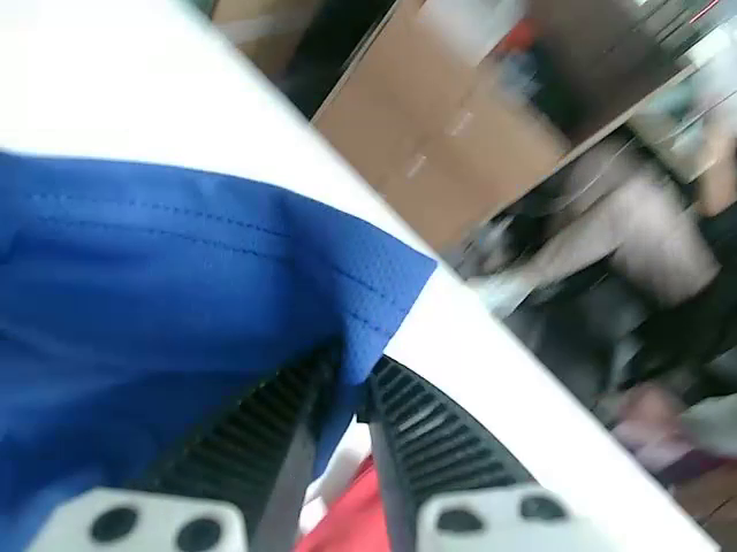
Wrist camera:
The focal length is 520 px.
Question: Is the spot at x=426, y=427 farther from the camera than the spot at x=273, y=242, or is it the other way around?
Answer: the spot at x=273, y=242

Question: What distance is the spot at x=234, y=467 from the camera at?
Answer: 8.8 cm

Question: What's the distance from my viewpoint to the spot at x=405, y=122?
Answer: 146.4 cm

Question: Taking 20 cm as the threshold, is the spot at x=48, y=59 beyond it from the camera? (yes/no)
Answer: yes

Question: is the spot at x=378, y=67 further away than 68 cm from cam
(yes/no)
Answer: yes

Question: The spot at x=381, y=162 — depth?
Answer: 156.3 cm

